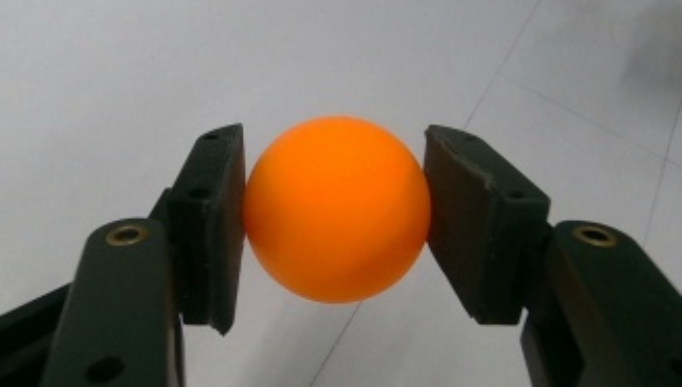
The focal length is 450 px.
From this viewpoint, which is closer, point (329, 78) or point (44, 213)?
point (44, 213)

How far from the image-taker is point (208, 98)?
207 mm

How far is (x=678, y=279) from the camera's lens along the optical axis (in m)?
0.20

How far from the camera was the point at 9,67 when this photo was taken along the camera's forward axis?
19.8 centimetres

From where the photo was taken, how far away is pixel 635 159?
0.23 m

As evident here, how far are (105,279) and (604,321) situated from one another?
0.07 meters

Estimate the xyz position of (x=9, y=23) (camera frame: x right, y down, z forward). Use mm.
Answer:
(-165, -84, 212)

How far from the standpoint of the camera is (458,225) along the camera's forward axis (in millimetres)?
97

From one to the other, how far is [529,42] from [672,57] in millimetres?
90

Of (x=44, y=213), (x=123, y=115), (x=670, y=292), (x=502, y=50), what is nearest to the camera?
(x=670, y=292)

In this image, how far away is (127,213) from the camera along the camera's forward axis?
0.17 metres

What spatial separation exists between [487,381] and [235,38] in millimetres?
193

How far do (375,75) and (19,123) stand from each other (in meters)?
0.17

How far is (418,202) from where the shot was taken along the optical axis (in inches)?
4.07

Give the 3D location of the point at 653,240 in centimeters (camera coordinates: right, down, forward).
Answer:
(13.8, 2.1, 21.0)

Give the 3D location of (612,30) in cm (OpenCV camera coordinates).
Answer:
(16.4, -9.9, 28.8)

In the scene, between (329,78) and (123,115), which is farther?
(329,78)

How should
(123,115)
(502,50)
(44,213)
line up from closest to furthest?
1. (44,213)
2. (123,115)
3. (502,50)

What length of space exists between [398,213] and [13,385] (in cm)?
7.5

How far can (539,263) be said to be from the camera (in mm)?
83

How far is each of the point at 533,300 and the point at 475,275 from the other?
1.1cm

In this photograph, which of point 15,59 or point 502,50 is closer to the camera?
point 15,59

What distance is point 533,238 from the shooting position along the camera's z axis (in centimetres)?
8.5
